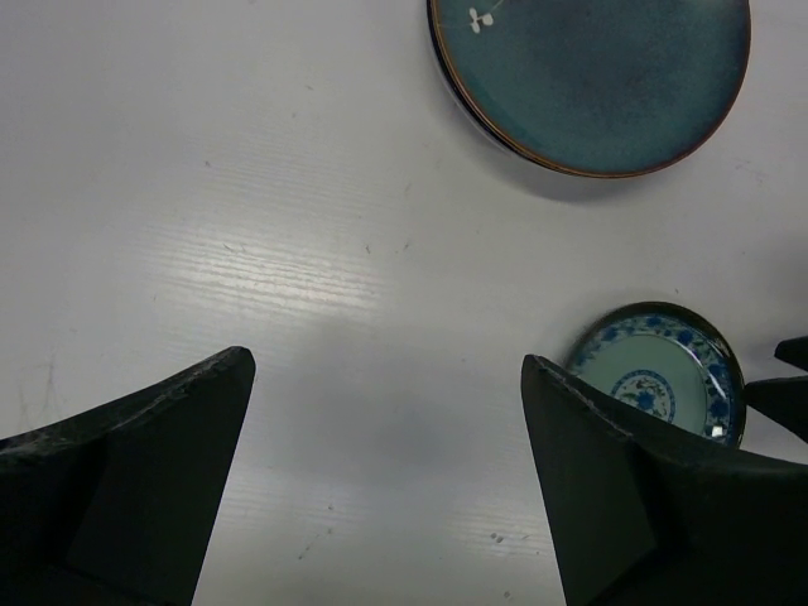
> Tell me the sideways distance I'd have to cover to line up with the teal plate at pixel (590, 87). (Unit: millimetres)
129 mm to the right
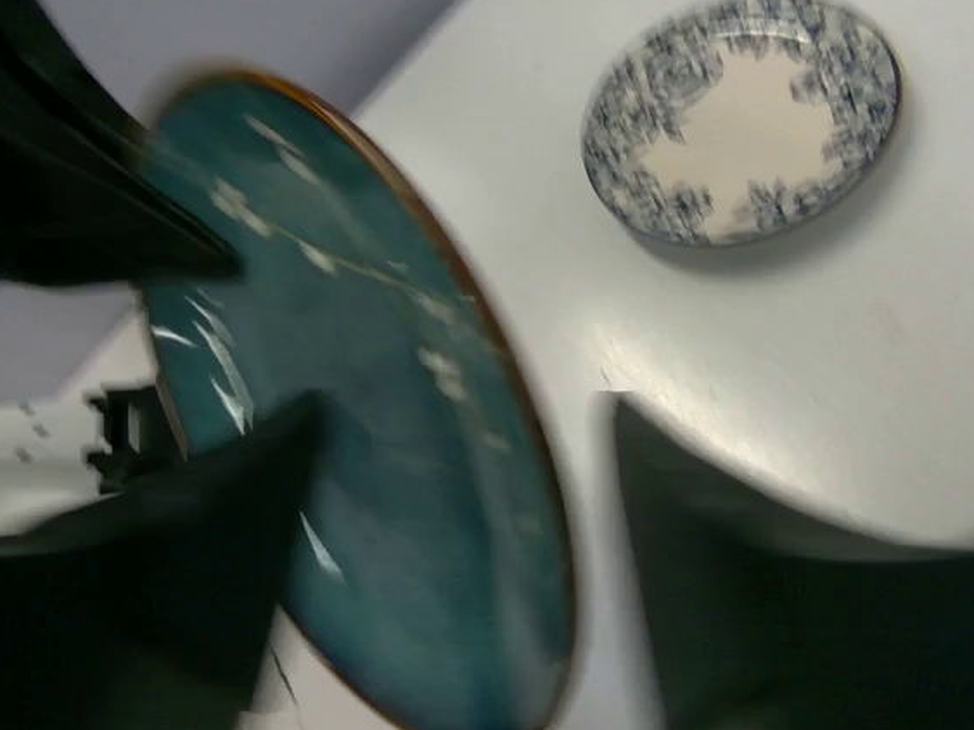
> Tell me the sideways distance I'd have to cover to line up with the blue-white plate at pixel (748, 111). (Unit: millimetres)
195 mm to the right
